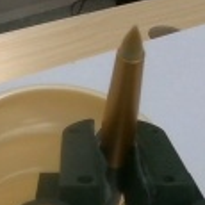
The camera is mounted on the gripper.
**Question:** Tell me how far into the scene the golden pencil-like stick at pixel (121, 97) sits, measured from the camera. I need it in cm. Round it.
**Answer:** 8

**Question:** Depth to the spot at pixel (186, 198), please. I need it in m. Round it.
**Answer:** 0.07

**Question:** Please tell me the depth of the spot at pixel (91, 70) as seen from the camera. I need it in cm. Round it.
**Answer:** 35

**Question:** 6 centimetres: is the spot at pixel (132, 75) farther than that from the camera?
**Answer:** yes

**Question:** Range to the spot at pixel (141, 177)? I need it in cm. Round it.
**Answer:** 8

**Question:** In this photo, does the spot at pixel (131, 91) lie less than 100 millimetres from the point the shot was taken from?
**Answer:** yes

